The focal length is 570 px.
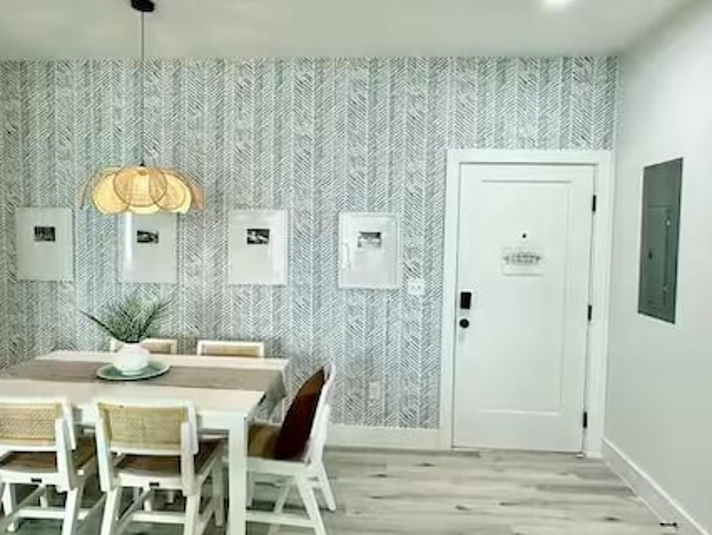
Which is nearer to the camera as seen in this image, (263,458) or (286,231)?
(263,458)

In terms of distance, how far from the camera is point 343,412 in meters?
4.00

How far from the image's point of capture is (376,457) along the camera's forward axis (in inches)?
150

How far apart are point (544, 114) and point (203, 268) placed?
8.31ft

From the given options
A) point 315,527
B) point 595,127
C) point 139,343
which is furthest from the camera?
point 595,127

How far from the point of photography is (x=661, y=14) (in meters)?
2.96

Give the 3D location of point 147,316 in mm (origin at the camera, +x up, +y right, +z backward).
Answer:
(-285, -1211, -3322)

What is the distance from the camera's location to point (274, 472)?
2617mm

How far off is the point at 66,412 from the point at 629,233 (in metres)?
3.19

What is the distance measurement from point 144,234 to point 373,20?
2.12m

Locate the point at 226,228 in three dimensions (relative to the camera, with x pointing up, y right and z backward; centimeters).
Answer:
(27, -90, -394)

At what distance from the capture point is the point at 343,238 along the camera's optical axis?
3.89 metres

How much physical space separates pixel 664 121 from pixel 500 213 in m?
1.11

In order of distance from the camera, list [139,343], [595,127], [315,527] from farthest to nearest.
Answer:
[595,127]
[139,343]
[315,527]

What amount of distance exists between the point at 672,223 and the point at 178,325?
314cm

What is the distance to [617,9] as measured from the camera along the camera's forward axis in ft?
9.53

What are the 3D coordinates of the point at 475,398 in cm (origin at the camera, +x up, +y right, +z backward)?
(-90, 82, -396)

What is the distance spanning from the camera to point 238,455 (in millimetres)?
2437

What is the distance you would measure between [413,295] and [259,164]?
1.38 m

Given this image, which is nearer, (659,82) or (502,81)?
(659,82)

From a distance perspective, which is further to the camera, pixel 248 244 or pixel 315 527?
pixel 248 244

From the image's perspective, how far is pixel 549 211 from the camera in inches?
151

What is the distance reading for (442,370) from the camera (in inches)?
154
